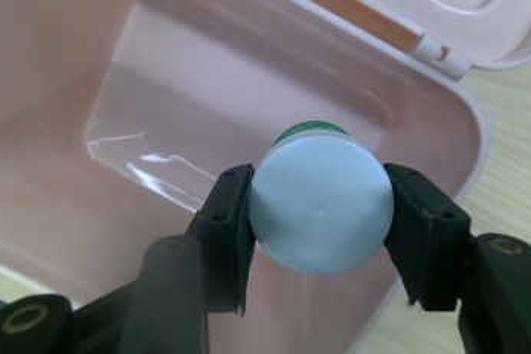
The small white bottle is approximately 3.9 centimetres in width.
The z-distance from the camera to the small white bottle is 8.8 centimetres.
